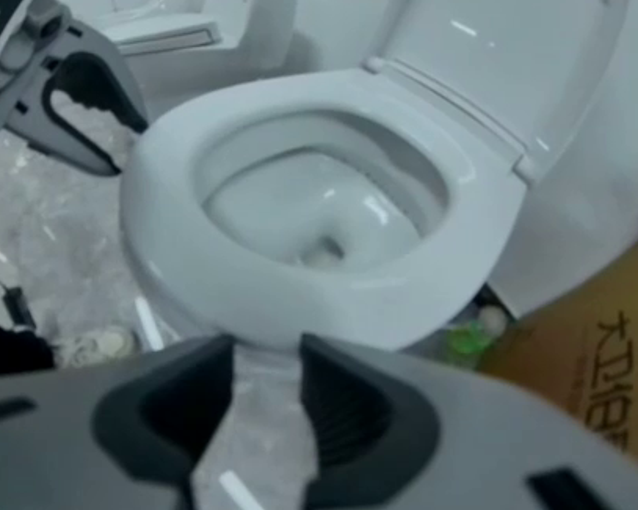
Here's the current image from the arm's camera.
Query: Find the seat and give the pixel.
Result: x=170, y=181
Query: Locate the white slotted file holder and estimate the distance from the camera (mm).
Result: I don't see a white slotted file holder.
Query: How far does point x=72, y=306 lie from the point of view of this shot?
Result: 390mm
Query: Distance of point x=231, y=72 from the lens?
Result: 598mm
